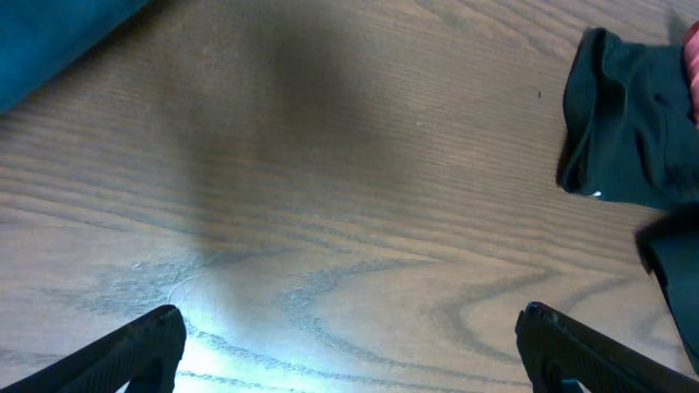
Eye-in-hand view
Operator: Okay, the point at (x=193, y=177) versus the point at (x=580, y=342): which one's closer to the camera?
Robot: the point at (x=580, y=342)
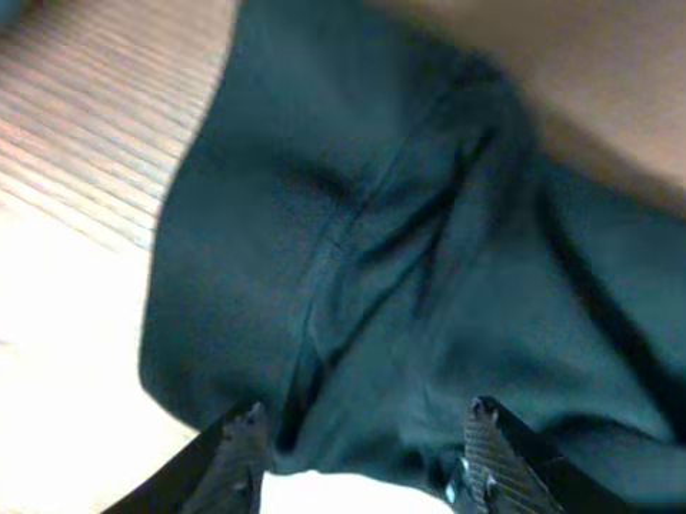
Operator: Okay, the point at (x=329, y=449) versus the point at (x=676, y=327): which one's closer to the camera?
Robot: the point at (x=676, y=327)
